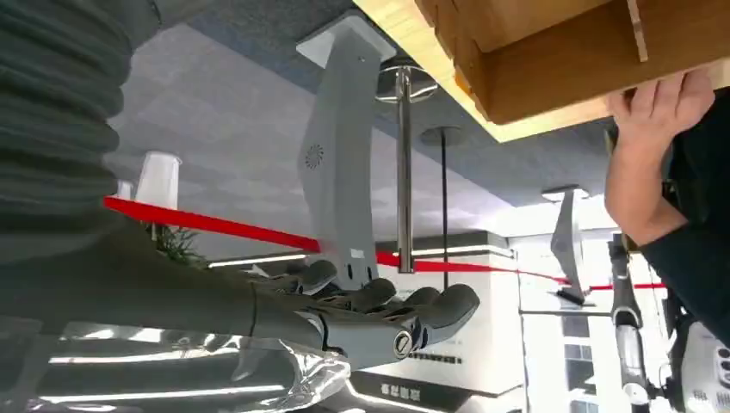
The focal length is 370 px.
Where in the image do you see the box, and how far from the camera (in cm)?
(559, 60), 24.5 cm

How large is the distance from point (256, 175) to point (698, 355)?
275.3 cm

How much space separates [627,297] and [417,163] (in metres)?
1.514

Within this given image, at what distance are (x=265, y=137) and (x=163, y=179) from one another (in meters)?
0.837

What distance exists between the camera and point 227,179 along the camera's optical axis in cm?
306.7

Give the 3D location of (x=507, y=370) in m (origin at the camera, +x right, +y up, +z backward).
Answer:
(1.811, -2.071, -4.737)

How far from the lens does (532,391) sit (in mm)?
4873

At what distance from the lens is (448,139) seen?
2.292 metres

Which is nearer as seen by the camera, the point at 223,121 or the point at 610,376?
the point at 223,121

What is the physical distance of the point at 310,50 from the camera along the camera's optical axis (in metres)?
1.446

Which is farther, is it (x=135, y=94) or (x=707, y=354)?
(x=135, y=94)

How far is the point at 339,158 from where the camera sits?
1.250 m

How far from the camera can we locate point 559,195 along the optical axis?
10.845ft

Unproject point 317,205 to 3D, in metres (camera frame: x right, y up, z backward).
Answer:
(-0.162, 0.012, -1.247)

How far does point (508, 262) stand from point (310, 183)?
443.6 cm

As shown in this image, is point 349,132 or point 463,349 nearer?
point 349,132

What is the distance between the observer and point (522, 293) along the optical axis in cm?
527.2

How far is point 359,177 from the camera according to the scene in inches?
51.61
